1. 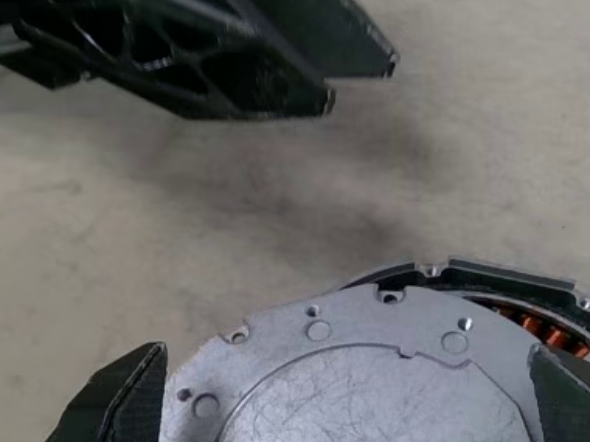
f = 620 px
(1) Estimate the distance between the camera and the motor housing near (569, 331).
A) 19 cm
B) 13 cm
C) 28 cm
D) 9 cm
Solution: B
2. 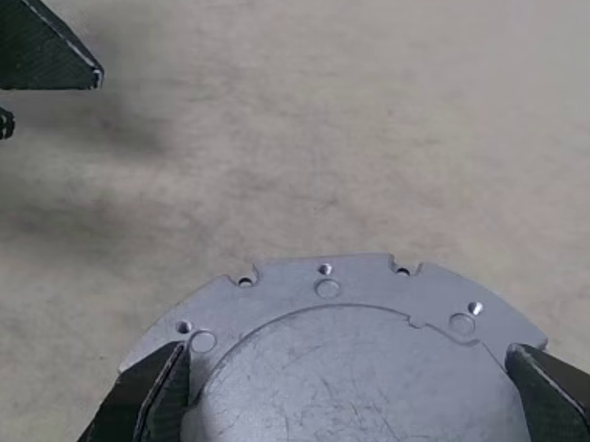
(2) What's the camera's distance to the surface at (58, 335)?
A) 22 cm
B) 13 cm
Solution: B
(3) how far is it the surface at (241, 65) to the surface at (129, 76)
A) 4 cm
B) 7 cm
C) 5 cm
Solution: A
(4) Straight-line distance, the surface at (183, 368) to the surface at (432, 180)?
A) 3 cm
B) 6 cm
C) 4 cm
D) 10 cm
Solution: D
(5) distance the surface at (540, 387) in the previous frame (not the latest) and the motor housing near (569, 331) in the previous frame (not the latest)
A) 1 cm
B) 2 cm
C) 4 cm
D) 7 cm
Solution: C
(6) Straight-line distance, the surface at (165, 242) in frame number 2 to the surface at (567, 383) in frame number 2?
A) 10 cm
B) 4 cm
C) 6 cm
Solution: A
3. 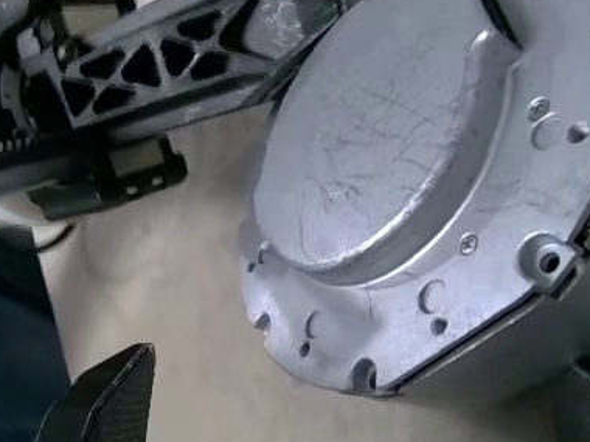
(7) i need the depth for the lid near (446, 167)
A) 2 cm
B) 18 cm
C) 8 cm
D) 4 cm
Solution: C
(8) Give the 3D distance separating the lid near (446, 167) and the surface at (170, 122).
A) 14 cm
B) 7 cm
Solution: B
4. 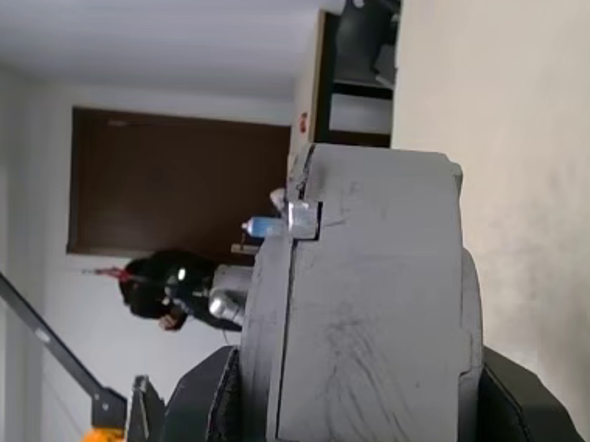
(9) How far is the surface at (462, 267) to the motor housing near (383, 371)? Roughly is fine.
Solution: 2 cm
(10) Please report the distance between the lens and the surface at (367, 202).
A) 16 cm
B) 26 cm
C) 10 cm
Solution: C
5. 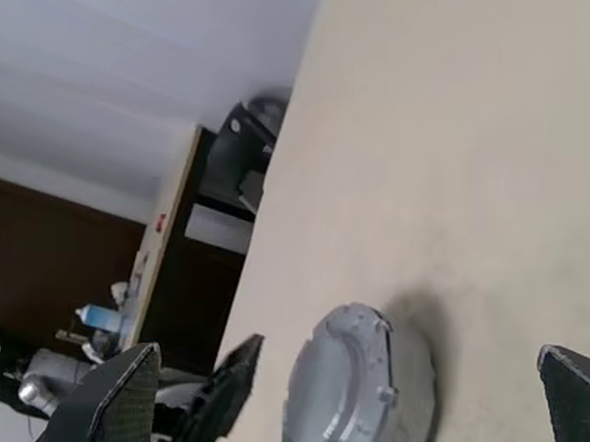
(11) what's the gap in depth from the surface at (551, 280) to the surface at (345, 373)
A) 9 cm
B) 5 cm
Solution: B
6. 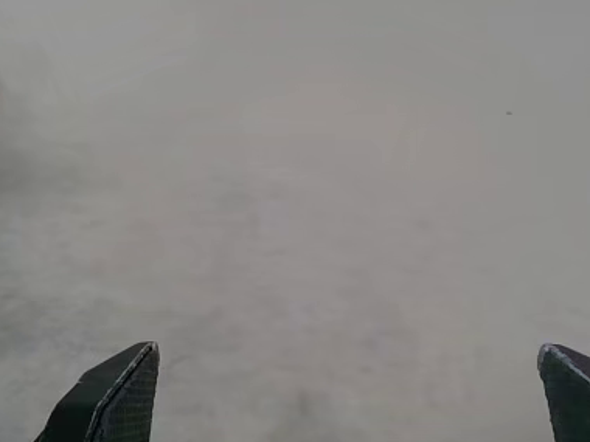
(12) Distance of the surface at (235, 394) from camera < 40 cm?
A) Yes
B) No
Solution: A
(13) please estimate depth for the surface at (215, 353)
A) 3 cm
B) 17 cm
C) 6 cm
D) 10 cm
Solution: B
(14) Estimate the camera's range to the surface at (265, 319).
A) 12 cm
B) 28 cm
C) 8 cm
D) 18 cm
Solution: D
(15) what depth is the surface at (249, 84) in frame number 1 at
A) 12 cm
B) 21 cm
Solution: A
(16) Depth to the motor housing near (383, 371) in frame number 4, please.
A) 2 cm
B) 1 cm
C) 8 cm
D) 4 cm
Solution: C
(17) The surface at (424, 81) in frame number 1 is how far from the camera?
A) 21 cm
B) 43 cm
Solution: A
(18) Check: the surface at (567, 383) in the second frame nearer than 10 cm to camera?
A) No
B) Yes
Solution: B
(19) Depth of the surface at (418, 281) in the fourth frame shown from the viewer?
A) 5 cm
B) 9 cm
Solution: B
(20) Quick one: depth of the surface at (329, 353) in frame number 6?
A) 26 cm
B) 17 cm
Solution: B
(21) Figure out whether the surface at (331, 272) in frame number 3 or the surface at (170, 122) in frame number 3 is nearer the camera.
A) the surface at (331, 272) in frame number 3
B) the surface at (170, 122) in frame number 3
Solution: A
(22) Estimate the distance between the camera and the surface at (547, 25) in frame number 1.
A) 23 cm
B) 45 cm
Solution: A
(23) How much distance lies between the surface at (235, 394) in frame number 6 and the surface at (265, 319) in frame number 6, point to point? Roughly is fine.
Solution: 3 cm
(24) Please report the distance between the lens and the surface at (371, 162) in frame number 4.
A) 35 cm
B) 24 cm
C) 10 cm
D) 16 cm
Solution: C
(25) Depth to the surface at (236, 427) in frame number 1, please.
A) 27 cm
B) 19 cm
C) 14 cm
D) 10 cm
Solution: D
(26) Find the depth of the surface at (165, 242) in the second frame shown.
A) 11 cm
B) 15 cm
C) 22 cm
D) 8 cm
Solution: B
